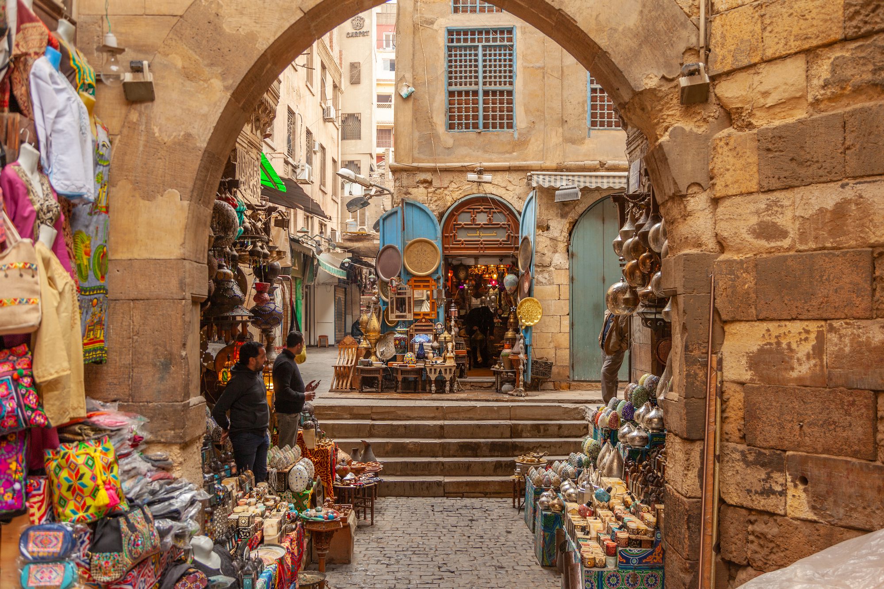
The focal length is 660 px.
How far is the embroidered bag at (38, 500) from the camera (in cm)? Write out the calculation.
Edges: (37, 475), (39, 524)
True size ~ 21.5 cm
Size in pixels = sqrt((39 - 37)**2 + (524 - 475)**2) = 49 px
Distance from the camera = focal length * true size / size in pixels = 660 * 21.5 / 49 = 289.6 cm
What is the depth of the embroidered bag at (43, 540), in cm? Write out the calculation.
Edges: (19, 542), (73, 542)
True size ~ 22.7 cm
Size in pixels = 73 - 19 = 54 px
Distance from the camera = focal length * true size / size in pixels = 660 * 22.7 / 54 = 277.4 cm
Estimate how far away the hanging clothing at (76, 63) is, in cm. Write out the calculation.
Edges: (57, 33), (84, 92)
True size ~ 35.4 cm
Size in pixels = sqrt((84 - 57)**2 + (92 - 33)**2) = 65 px
Distance from the camera = focal length * true size / size in pixels = 660 * 35.4 / 65 = 359.4 cm
